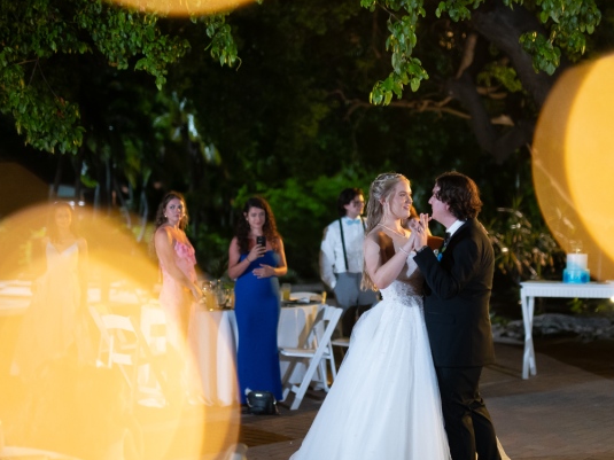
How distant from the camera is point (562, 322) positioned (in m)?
16.9

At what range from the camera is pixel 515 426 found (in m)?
8.95

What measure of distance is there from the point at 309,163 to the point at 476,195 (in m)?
16.0

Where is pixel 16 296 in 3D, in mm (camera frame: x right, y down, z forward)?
(-6976, 1603, 24202)

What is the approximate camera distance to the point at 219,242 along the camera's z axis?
101 feet

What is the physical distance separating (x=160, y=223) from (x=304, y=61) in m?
10.0

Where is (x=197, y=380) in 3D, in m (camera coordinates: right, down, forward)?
(-1.11, 1.53, 10.14)

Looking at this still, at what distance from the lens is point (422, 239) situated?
6120 millimetres

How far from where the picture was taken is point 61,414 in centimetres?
480

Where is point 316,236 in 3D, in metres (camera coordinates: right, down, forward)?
(0.28, 0.21, 29.61)

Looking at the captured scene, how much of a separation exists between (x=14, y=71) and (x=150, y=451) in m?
3.65

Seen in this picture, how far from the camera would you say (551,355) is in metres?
13.9

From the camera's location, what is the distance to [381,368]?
20.4ft

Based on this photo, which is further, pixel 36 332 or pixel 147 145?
pixel 147 145

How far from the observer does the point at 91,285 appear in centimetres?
2992

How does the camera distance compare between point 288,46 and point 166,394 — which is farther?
point 288,46

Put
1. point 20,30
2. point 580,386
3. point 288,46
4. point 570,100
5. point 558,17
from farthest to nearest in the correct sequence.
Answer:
point 288,46 > point 570,100 > point 580,386 > point 20,30 > point 558,17

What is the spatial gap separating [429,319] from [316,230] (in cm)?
2333

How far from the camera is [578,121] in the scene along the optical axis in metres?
17.1

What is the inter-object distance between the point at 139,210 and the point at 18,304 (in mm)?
18517

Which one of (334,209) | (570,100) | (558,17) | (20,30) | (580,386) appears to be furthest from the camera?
(334,209)

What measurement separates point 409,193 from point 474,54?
41.9 ft

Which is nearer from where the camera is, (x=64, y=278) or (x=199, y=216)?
(x=64, y=278)
